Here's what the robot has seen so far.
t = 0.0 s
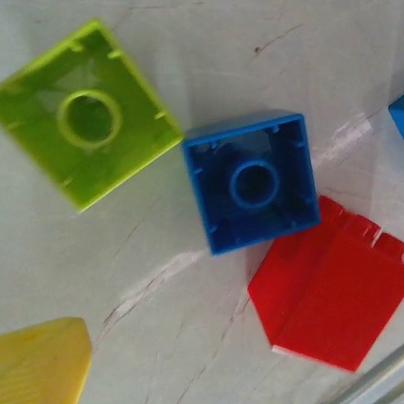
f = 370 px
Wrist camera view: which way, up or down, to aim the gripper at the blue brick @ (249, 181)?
up
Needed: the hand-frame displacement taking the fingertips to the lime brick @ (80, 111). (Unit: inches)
1.7 inches to the left, then 2.1 inches up, then 0.7 inches forward
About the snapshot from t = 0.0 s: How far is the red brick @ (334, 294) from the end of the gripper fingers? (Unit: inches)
1.0 inches
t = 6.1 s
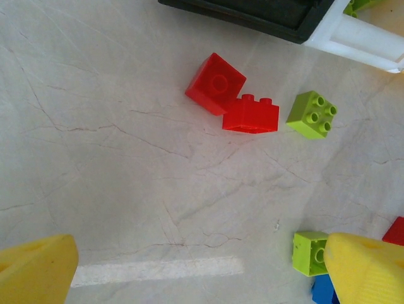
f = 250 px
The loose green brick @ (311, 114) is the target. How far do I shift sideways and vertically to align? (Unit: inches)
3.7 inches to the right, then 0.4 inches up
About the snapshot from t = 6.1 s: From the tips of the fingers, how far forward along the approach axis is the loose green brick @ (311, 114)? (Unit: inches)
5.2 inches
